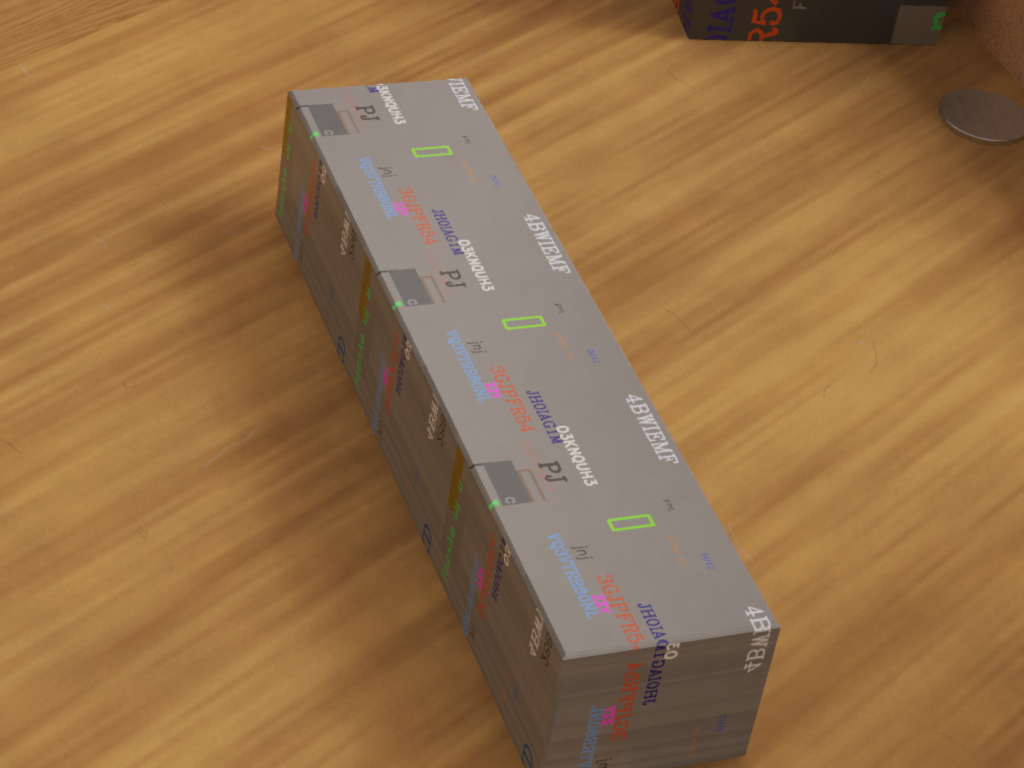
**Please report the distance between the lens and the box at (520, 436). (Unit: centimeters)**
About 56.6 cm

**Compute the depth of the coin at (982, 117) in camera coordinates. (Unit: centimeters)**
About 75.8 cm

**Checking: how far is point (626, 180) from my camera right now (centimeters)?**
About 71.3 cm

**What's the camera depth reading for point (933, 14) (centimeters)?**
About 78.0 cm

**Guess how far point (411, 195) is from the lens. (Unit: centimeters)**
About 62.8 cm

